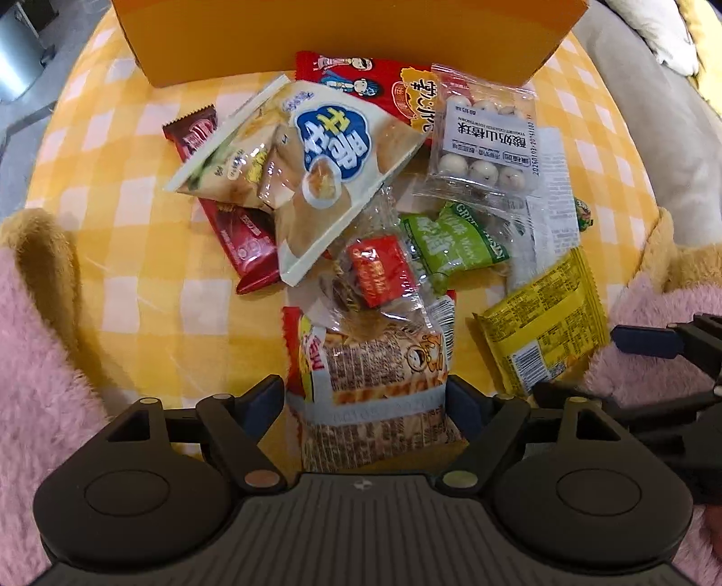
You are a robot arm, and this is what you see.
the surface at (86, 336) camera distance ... 15 cm
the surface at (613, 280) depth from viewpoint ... 21 cm
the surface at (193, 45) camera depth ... 15 cm
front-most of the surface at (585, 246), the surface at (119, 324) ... the surface at (119, 324)
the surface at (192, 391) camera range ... 16 cm
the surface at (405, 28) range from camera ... 16 cm
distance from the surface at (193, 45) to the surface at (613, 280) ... 34 cm
